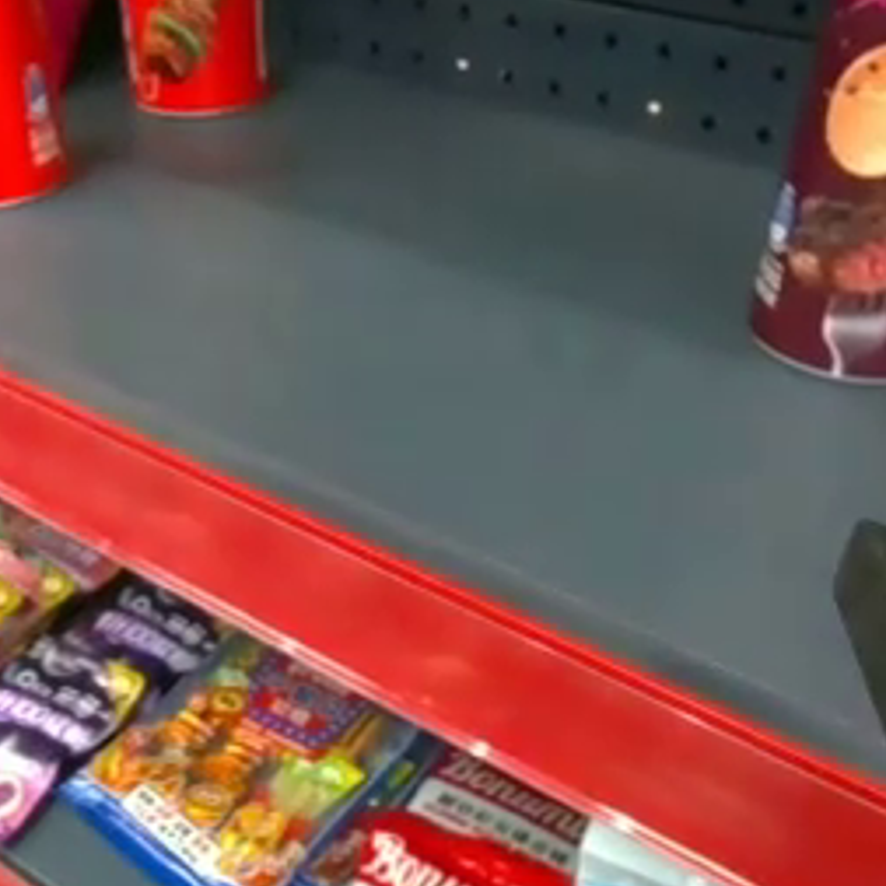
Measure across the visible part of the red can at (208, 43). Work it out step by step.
Real size ≈ 6.1 cm
Opposite edges: (127, 43), (264, 43)
Size in pixels = 264 − 127 = 137 px
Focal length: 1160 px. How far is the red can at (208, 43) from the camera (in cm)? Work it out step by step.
Distance = focal length × real size / size in pixels = 1160 × 6.1 / 137 = 51.6 cm
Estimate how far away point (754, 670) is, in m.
0.267
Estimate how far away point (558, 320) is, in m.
0.395
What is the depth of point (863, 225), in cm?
33.1
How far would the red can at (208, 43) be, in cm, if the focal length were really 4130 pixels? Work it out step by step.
Distance = focal length × real size / size in pixels = 4130 × 6.1 / 137 = 183.9 cm
